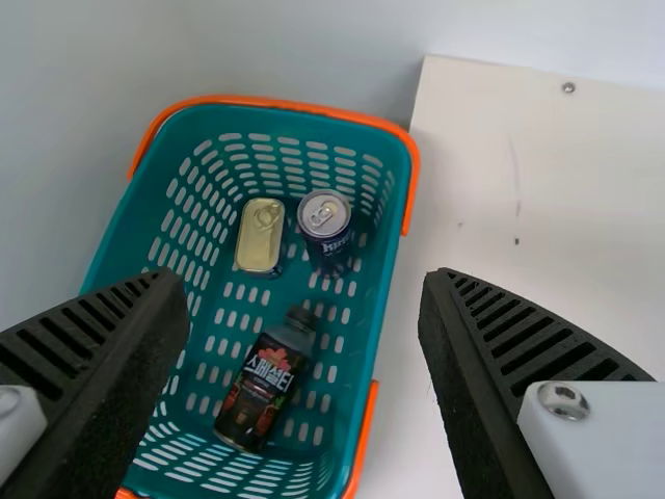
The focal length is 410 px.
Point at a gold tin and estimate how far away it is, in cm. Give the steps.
Position in the image: (262, 222)
Endpoints: (256, 275), (262, 197)
Span in the image = √((262 − 256)² + (275 − 197)²) = 78 px
Real span ≈ 10.5 cm
Depth = focal length × real span / span in the image = 410 × 10.5 / 78 = 55.2 cm
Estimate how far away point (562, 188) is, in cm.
42.2
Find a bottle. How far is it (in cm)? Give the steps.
Position in the image: (262, 390)
Endpoints: (231, 445), (305, 309)
Span in the image = √((305 − 231)² + (445 − 309)²) = 155 px
Real span ≈ 16.4 cm
Depth = focal length × real span / span in the image = 410 × 16.4 / 155 = 43.4 cm
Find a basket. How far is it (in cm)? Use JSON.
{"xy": [213, 153], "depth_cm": 48.2}
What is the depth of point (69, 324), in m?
0.09
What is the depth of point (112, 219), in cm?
36.5
